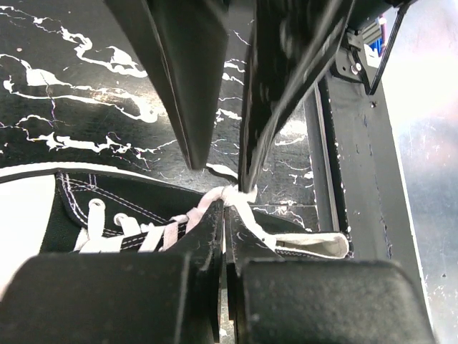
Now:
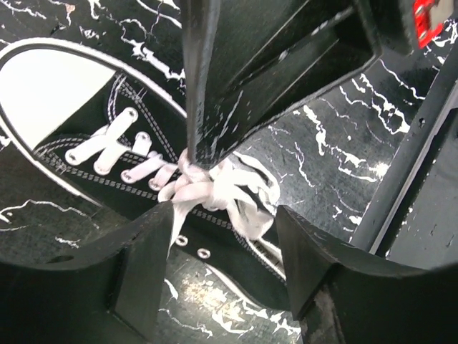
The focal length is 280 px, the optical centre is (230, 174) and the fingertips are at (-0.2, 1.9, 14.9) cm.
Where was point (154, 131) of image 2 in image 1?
[127, 207]
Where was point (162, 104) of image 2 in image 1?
[115, 178]
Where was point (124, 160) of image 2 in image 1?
[125, 248]
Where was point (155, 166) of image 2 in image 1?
[159, 235]
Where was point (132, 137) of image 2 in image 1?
[113, 224]
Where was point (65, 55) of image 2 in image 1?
out of view
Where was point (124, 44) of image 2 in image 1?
[35, 143]
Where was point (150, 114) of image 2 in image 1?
[112, 194]
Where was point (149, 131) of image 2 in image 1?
[122, 210]
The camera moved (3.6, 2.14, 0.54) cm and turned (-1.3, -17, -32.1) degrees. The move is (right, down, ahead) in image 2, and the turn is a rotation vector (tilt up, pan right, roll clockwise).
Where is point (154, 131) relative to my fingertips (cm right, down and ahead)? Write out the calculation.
Match in image 1: (127, 207)
Lens distortion: small
Corrected for the turn = (127, 207) rotated by (1.3, 17, 32.1) degrees = (211, 165)
Disparity in x = 211 − 154 = 57 px
Pixels from centre = 211 − 230 = -19 px
Depth = (focal length × move right − pixels from centre × move ahead) ÷ disparity = (280 × 3.6 − (-19) × 0.54) ÷ 57 = (1008 − (-10.26)) ÷ 57 = 1018.26 ÷ 57 = 17.9 cm
Right of the camera = (x − centre x) × depth ÷ focal length = (154 − 230) × 17.9 ÷ 280 = -4.9 cm
Down from the camera = (y − centre y) × depth ÷ focal length = (131 − 174) × 17.9 ÷ 280 = -2.7 cm
From the fingertips = (right, down, depth) − fingertips = (-4.9, -2.7, 17.9) − (-0.2, 1.9, 14.9) = (-4.7, -4.6, 3.0) cm
If I closed now, would that point be between the fingertips? no
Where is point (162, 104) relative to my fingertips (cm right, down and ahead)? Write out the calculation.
Match in image 1: (115, 178)
Lens distortion: small
Corrected for the turn = (115, 178) rotated by (1.3, 17, 32.1) degrees = (216, 136)
Disparity in x = 216 − 162 = 54 px
Pixels from centre = 216 − 230 = -14 px
Depth = (focal length × move right − pixels from centre × move ahead) ÷ disparity = (280 × 3.6 − (-14) × 0.54) ÷ 54 = (1008 − (-7.56)) ÷ 54 = 1015.56 ÷ 54 = 18.8 cm
Right of the camera = (x − centre x) × depth ÷ focal length = (162 − 230) × 18.8 ÷ 280 = -4.6 cm
Down from the camera = (y − centre y) × depth ÷ focal length = (104 − 174) × 18.8 ÷ 280 = -4.7 cm
From the fingertips = (right, down, depth) − fingertips = (-4.6, -4.7, 18.8) − (-0.2, 1.9, 14.9) = (-4.4, -6.6, 3.9) cm
If I closed now, would that point be between the fingertips? no
